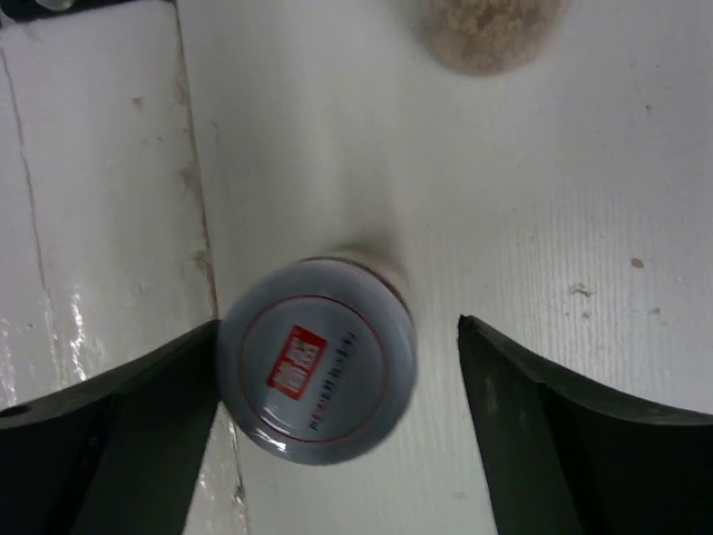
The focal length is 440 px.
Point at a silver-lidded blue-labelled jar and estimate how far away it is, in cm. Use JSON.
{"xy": [318, 340], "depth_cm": 12.4}
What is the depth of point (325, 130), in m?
0.21
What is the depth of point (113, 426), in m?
0.08
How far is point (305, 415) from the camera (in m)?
0.13
